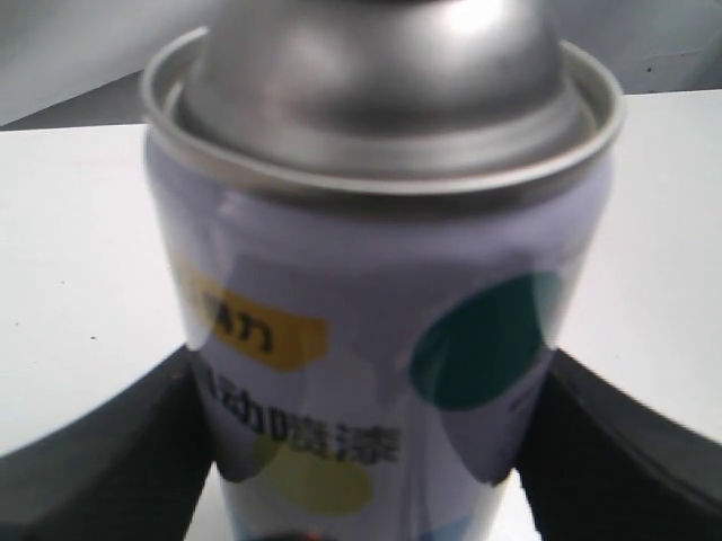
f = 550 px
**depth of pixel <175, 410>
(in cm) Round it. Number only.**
9

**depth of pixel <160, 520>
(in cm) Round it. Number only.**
9

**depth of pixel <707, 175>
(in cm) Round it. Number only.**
35

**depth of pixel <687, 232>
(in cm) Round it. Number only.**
29

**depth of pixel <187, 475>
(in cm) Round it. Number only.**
10

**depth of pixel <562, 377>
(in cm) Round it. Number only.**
10

